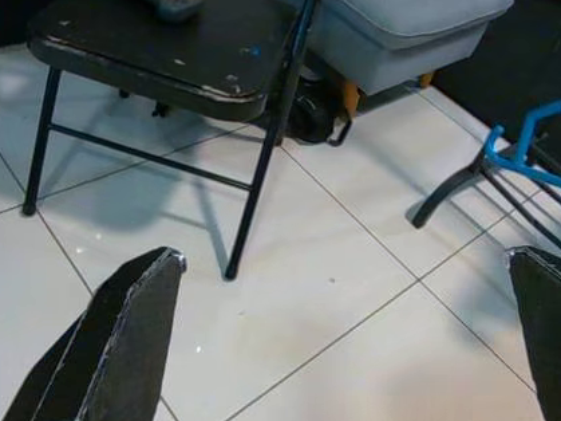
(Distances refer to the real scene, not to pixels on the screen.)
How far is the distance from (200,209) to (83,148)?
28.7 centimetres

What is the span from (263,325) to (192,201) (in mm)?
309

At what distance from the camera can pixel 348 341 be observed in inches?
39.49

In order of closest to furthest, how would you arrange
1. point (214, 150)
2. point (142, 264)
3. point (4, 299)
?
point (142, 264), point (4, 299), point (214, 150)

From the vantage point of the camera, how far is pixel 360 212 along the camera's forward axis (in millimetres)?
1227

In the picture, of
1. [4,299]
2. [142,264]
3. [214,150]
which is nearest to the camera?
[142,264]

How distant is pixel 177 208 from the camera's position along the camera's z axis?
111.7 centimetres

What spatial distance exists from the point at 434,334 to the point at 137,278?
103.7 cm

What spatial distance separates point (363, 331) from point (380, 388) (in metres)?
0.109

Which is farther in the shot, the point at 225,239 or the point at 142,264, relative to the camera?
the point at 225,239

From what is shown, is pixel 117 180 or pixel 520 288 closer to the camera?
pixel 520 288

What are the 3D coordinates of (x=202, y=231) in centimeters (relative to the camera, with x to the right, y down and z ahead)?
(-15.4, 4.1, 109.4)

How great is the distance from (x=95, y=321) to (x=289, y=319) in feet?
3.096

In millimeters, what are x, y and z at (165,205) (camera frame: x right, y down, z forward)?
(-233, -10, 1116)

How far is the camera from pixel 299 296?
3.424 ft

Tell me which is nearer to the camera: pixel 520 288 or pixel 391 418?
pixel 520 288

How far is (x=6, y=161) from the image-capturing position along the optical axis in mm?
1097

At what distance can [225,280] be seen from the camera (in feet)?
3.377

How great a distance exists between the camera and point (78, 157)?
114.9 cm

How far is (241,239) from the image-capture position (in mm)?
1002

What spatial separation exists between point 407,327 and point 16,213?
765 mm

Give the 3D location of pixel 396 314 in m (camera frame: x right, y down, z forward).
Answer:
(0.229, 0.204, 1.065)

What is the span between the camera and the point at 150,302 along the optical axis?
0.094 meters
